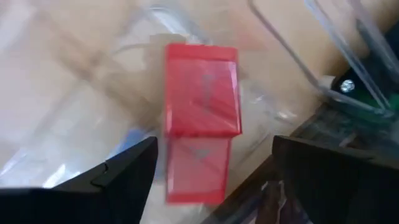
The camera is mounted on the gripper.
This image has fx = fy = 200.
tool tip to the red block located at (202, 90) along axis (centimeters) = 3.0
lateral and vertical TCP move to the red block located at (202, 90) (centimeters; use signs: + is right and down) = (-0.8, -2.3)
